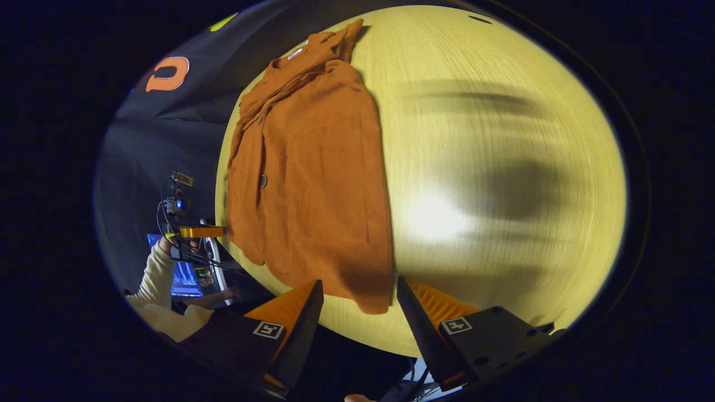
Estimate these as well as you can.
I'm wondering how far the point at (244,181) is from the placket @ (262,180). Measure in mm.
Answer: 71 millimeters
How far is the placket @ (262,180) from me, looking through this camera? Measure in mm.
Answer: 266 millimeters
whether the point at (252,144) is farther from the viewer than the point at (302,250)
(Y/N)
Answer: Y
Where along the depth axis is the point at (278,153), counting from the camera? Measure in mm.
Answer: 236 millimeters
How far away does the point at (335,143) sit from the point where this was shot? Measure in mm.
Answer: 181 millimeters
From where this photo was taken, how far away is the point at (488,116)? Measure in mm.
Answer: 99 millimeters
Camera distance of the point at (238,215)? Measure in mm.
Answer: 334 millimeters
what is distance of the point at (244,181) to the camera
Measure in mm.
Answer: 298 millimeters
